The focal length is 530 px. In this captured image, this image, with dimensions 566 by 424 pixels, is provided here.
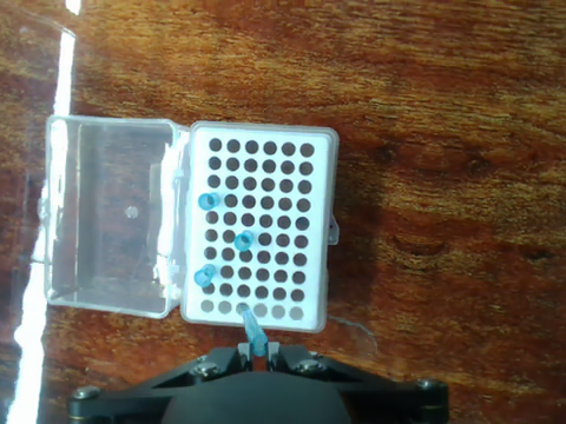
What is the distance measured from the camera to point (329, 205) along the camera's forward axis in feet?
0.99

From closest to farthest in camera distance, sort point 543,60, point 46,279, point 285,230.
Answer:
point 285,230 → point 543,60 → point 46,279

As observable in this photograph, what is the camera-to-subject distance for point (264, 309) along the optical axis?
1.005 ft

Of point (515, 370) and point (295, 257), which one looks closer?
point (295, 257)

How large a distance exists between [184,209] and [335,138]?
0.11 meters

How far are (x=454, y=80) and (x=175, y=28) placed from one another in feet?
0.61

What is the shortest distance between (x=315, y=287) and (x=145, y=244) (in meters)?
0.13

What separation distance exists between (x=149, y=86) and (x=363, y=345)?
22.8 cm

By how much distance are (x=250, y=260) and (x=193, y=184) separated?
0.179 feet

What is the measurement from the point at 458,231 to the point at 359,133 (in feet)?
0.30

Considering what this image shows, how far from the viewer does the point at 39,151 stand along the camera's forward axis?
0.36m

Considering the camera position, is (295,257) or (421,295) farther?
(421,295)

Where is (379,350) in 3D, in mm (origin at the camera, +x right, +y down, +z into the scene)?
(65, 94, 364)

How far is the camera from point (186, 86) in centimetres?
35.6

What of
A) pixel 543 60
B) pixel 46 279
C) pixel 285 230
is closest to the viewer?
pixel 285 230

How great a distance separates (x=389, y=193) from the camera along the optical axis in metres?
0.35

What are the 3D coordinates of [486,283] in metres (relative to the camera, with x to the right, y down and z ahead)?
(0.134, 0.047, 0.356)

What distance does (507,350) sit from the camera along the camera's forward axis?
0.36 meters

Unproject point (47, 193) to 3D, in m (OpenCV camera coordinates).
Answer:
(-0.164, -0.013, 0.367)

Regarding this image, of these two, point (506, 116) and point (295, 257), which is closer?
point (295, 257)

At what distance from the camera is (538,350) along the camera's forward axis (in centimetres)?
35.8

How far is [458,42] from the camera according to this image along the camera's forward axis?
344mm

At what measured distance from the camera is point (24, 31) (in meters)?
0.36
